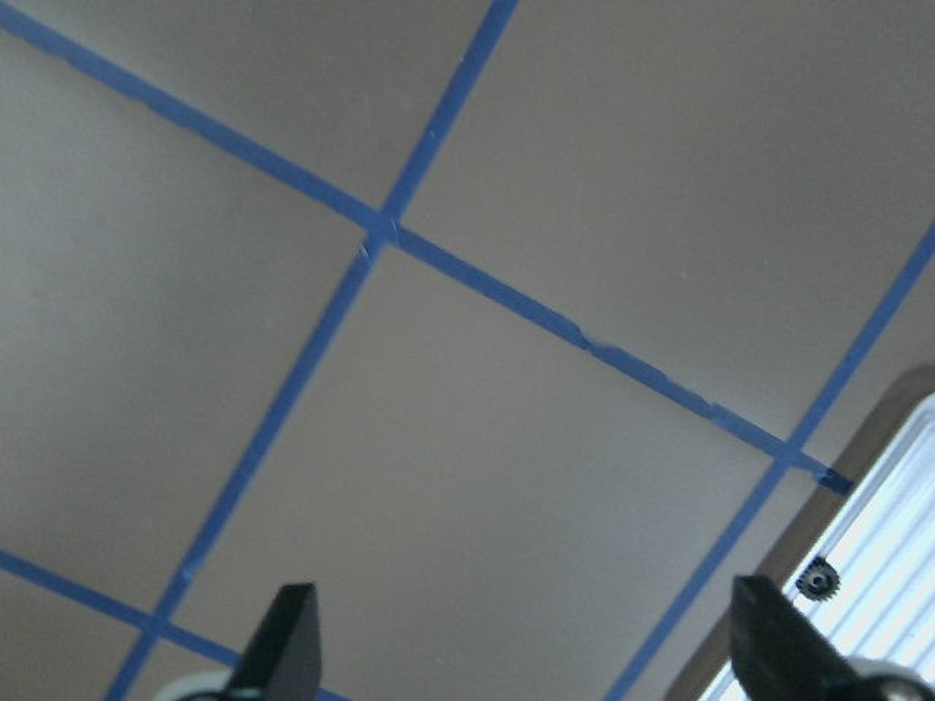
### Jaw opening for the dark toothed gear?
approximately 21 mm

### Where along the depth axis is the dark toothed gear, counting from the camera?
approximately 363 mm

